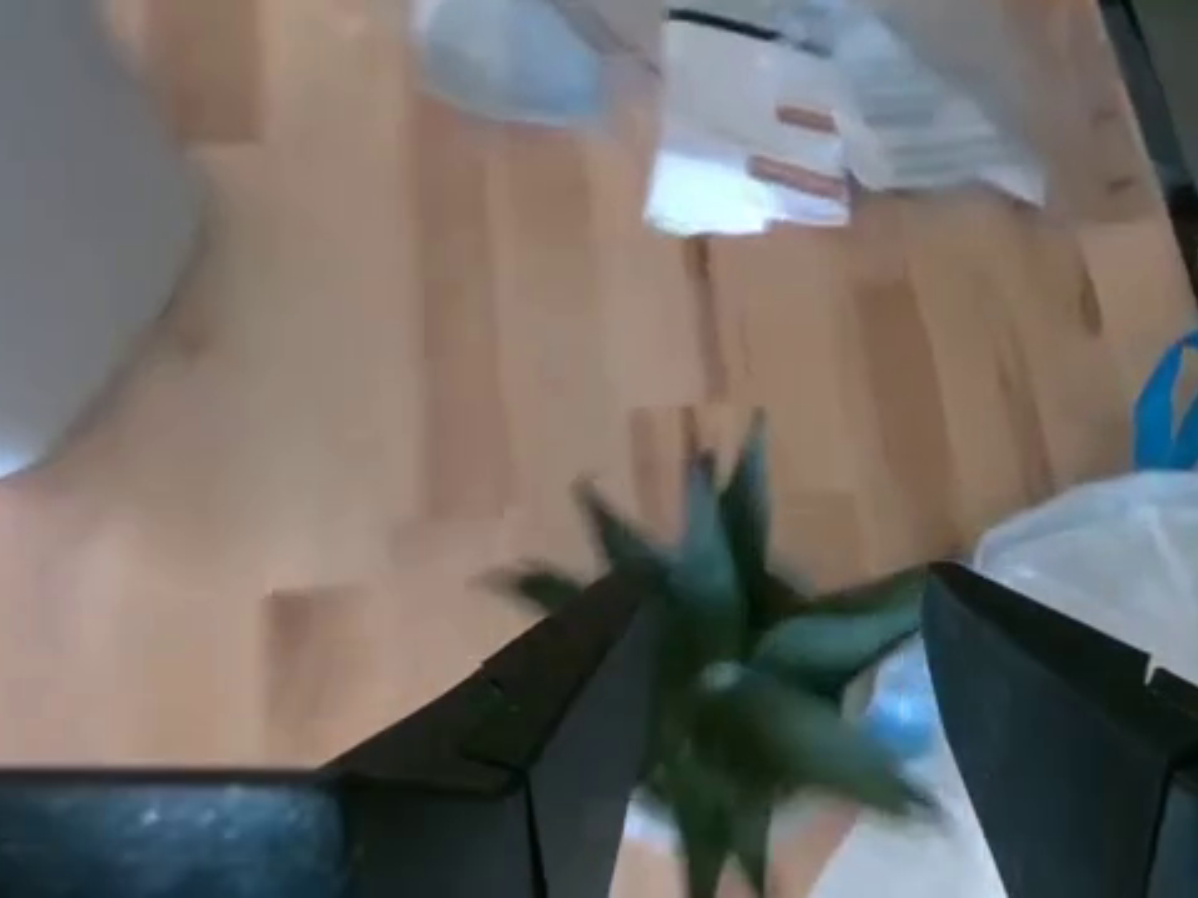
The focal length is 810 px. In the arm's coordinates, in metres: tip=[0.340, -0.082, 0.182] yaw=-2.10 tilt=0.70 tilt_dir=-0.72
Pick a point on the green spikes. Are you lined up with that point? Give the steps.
Green spikes: at (730, 637)
Spot straight below the gripper: (692, 659)
Gap right in the image: about 0.009 m
Gap up in the image: about 0.005 m
Image right, in the arm's axes = (cos(yaw), sin(yaw)) = (cos(-2.10), sin(-2.10)) = (-0.505, -0.863)
Image up, in the arm's axes = (-sin(yaw), cos(yaw)) = (0.863, -0.505)
Move = gap right * image right + gap up * image up = 0.009 * (-0.505, -0.863) + 0.005 * (0.863, -0.505) = (0.000, -0.010) m
Target = tip + move = (0.340, -0.082) + (0.000, -0.010) = (0.340, -0.092) m
Distance to move = sqrt(0.000^2 + (-0.010)^2) = 0.010 m
Lined up (within 0.02 m)? 0.010 < 0.02, so yes
